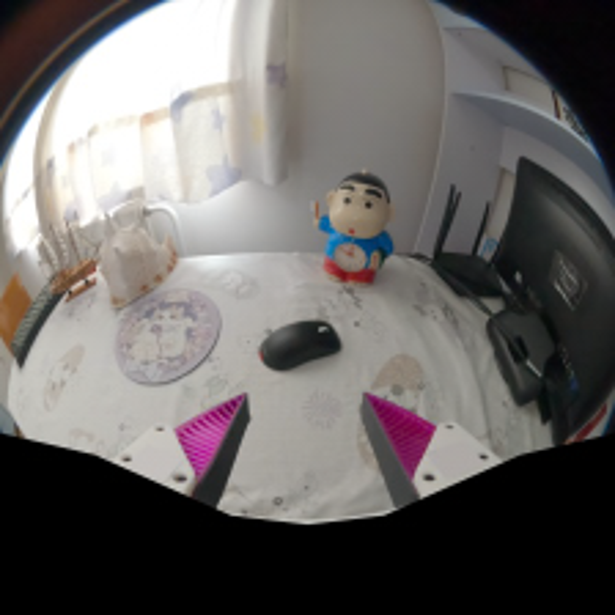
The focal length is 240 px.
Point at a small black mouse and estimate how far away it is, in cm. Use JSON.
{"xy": [289, 347], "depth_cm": 35.3}
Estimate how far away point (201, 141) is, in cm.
43.5
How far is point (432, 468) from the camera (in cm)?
6.7
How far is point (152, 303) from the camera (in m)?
0.42
